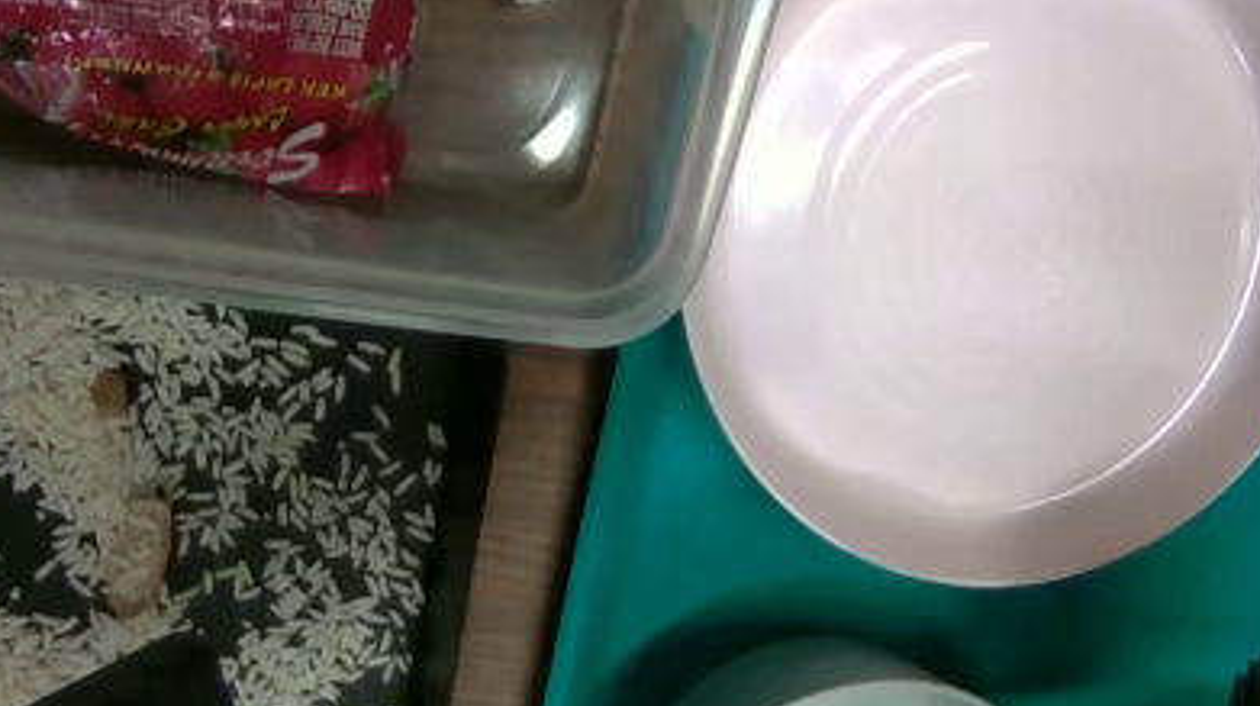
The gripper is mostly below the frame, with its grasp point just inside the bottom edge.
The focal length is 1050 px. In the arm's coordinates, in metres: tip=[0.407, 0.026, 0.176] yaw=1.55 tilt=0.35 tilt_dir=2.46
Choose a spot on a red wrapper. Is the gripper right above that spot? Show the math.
Red wrapper: at (198, 33)
Where the gripper would land: (578, 331)
Offset right in the picture ≈ -0.081 m
Offset up in the picture ≈ 0.070 m
Picture right, in the arm's axes = (cos(yaw), sin(yaw)) = (cos(1.55), sin(1.55)) = (0.021, 1.000)
Picture up, in the arm's axes = (-sin(yaw), cos(yaw)) = (-1.000, 0.021)
Move = offset right × picture right + offset up × picture up = -0.081 × (0.021, 1.000) + 0.070 × (-1.000, 0.021) = (-0.072, -0.080) m
New position = tip + move = (0.407, 0.026) + (-0.072, -0.080) = (0.335, -0.054) m
Distance to move = √((-0.072)² + (-0.080)²) = 0.108 m
Lined up (within 0.02 m)? 0.108 ≥ 0.02, so no
